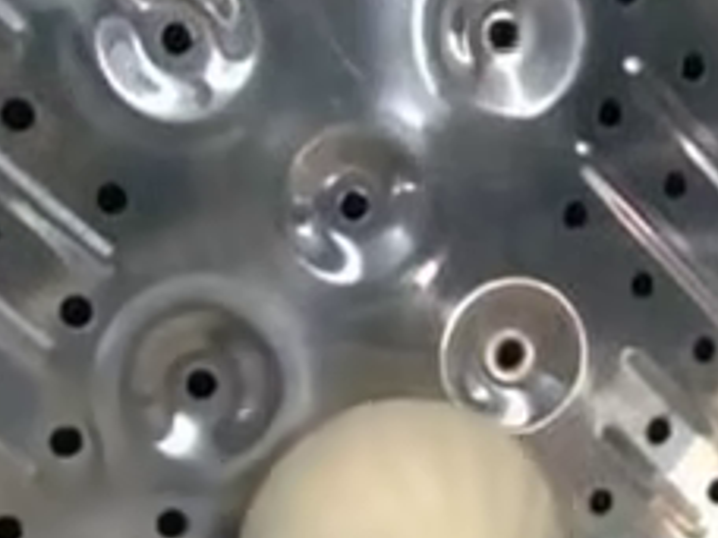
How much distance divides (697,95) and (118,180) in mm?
138

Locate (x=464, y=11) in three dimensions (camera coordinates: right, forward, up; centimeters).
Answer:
(2.4, 23.6, 5.7)

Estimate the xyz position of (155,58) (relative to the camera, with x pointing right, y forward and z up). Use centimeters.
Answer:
(-4.2, 22.1, 4.3)

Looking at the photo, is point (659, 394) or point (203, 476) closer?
point (203, 476)

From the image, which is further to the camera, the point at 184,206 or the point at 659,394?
the point at 659,394

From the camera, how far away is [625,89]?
24.7 centimetres

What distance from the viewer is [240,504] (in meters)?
0.23

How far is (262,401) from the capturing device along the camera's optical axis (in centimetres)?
23.2

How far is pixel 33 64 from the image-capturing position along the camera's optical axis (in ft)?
0.70

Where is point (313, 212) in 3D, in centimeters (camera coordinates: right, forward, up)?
(-1.0, 23.2, 1.2)

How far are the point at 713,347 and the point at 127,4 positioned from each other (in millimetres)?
160

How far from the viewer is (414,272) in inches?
9.37

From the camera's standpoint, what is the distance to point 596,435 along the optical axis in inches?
9.89

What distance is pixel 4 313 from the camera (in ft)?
0.72

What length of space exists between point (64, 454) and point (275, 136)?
83 millimetres

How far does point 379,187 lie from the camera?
235mm

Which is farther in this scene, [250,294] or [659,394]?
[659,394]

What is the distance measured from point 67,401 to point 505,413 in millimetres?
100

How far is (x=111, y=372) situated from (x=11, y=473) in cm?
3.0

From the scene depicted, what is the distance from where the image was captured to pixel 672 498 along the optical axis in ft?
0.84
